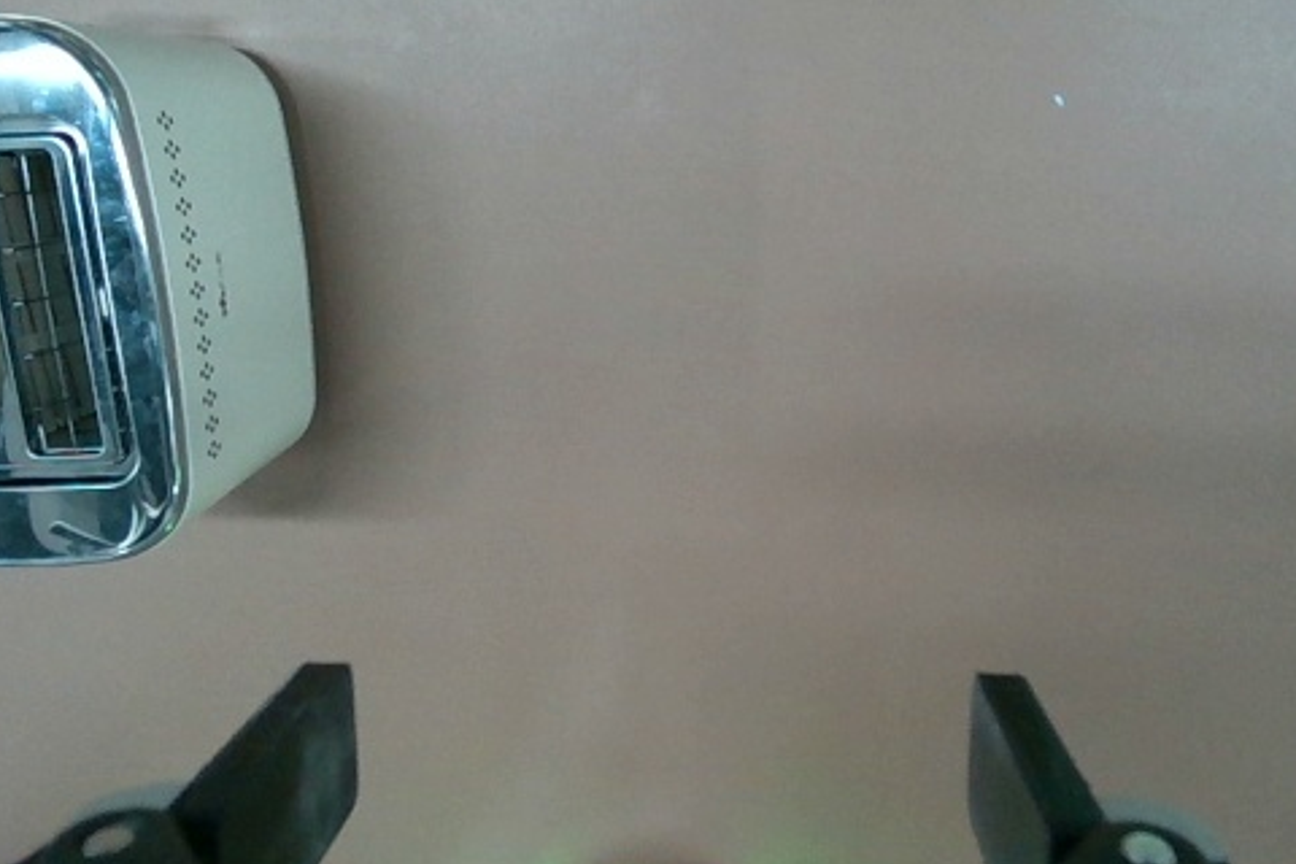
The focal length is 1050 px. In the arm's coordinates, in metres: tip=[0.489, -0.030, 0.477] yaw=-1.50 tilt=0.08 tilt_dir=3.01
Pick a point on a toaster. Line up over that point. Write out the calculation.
Toaster: at (106, 168)
Going straight down, the gripper lands at: (725, 308)
Error right in the picture ≈ -0.261 m
Error up in the picture ≈ 0.092 m
Picture right, in the arm's axes = (cos(yaw), sin(yaw)) = (cos(-1.50), sin(-1.50)) = (0.071, -0.997)
Picture up, in the arm's axes = (-sin(yaw), cos(yaw)) = (0.997, 0.071)
Move = error right × picture right + error up × picture up = -0.261 × (0.071, -0.997) + 0.092 × (0.997, 0.071) = (0.073, 0.267) m
Goal = tip + move = (0.489, -0.030) + (0.073, 0.267) = (0.562, 0.237) m
Distance to move = √(0.073² + 0.267²) = 0.277 m
Lined up before the move (within 0.02 m)? 0.277 ≥ 0.02, so no
